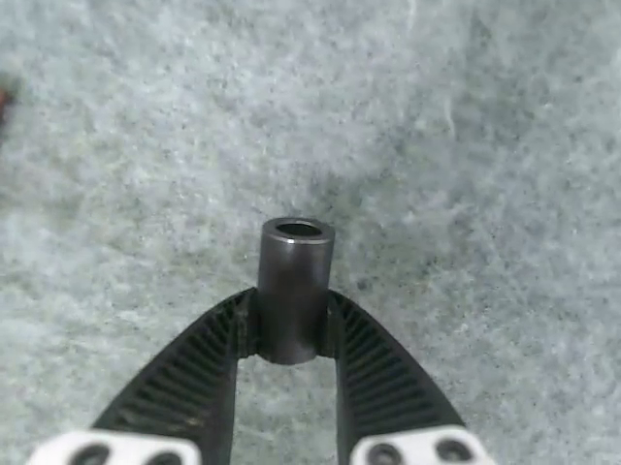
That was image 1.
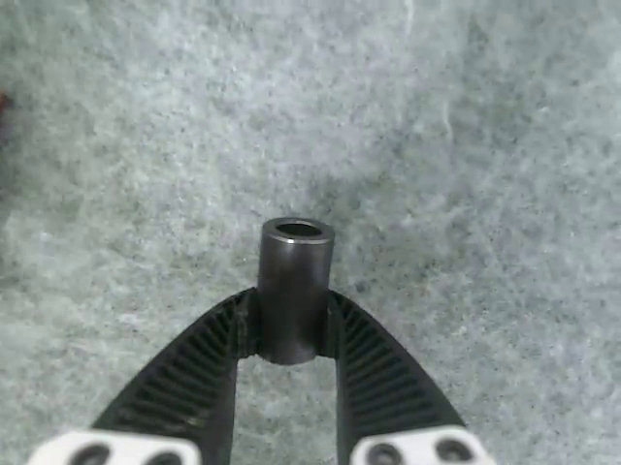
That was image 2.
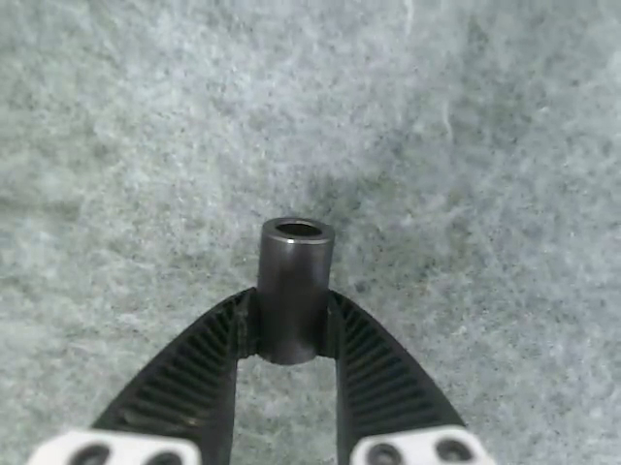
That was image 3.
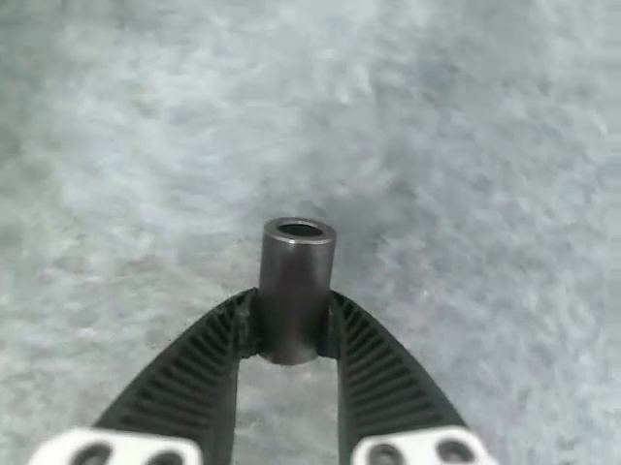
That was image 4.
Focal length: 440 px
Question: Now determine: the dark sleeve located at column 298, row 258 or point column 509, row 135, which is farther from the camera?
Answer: Point column 509, row 135

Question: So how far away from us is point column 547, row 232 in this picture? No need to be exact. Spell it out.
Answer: One hundred forty-one millimetres

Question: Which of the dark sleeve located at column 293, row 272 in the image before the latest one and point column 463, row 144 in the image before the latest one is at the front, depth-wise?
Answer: The dark sleeve located at column 293, row 272 in the image before the latest one

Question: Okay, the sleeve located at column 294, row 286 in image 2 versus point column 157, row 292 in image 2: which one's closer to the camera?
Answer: The sleeve located at column 294, row 286 in image 2

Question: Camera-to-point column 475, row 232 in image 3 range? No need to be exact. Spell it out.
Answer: One hundred thirty-nine millimetres

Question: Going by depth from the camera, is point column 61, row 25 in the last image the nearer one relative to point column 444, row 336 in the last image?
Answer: Yes

